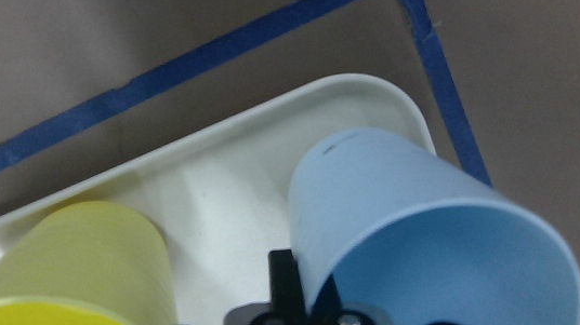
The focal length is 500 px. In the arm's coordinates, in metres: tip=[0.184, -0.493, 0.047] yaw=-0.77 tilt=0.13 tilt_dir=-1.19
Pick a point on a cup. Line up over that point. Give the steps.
Cup: at (420, 243)
Going straight down, the gripper lands at: (273, 216)
Error right in the image ≈ 0.052 m
Error up in the image ≈ -0.002 m
Image right, in the arm's axes = (cos(yaw), sin(yaw)) = (cos(-0.77), sin(-0.77)) = (0.718, -0.696)
Image up, in the arm's axes = (-sin(yaw), cos(yaw)) = (0.696, 0.718)
Move = error right * image right + error up * image up = 0.052 * (0.718, -0.696) + (-0.002) * (0.696, 0.718) = (0.036, -0.038) m
New position = tip + move = (0.184, -0.493) + (0.036, -0.038) = (0.220, -0.531) m
Distance to move = sqrt(0.036^2 + (-0.038)^2) = 0.052 m
Lined up to begin with (within 0.02 m)? 0.052 >= 0.02, so no
